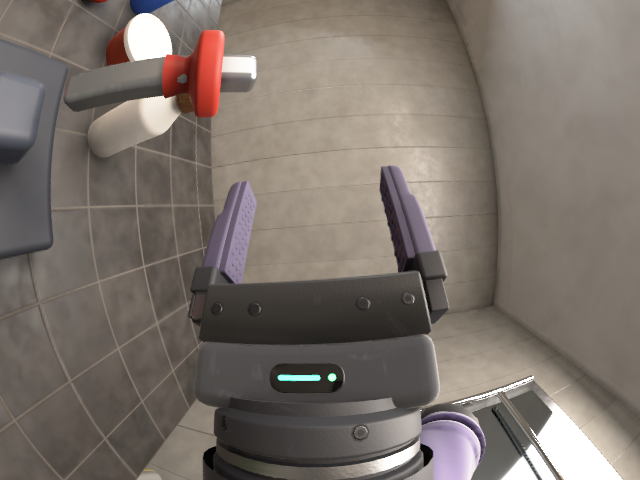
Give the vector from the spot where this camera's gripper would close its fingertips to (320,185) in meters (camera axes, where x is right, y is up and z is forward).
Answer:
(0.007, 0.412, 1.827)

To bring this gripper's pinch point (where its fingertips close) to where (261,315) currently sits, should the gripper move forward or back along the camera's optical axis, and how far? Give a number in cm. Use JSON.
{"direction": "back", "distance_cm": 6.0}

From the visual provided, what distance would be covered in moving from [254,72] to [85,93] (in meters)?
0.099

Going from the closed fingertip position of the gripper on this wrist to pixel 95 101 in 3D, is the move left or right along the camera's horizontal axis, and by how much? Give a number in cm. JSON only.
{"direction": "left", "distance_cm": 12.2}

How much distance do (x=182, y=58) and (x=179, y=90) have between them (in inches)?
0.74

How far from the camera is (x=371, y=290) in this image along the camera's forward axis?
68mm

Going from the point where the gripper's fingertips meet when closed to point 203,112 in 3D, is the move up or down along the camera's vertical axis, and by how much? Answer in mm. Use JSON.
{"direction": "up", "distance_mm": 39}

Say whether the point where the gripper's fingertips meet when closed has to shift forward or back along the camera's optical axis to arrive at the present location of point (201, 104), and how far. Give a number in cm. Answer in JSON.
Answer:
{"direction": "back", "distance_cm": 2.4}

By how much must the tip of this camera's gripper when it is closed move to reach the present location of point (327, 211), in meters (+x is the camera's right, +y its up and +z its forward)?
(0.063, 0.201, 1.849)

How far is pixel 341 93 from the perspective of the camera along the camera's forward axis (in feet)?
6.029

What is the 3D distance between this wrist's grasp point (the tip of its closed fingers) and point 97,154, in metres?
0.288

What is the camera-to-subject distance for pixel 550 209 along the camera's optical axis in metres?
1.147

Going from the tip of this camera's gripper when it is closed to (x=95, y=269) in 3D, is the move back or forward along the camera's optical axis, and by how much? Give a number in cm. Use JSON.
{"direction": "forward", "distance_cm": 7.8}

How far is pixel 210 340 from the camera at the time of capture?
0.209ft

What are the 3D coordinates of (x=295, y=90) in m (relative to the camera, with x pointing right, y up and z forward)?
(-0.214, 1.306, 1.864)

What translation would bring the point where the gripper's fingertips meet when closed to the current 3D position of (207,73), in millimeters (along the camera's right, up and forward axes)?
(-51, 50, -37)

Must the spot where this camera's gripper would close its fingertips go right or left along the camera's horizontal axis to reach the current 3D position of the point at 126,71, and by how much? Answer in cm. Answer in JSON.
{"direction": "left", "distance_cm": 10.0}

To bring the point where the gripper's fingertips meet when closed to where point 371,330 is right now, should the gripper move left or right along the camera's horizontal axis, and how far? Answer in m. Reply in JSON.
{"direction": "right", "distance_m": 0.016}

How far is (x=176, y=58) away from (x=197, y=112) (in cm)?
3.6

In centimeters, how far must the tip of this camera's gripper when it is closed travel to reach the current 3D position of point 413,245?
6.3
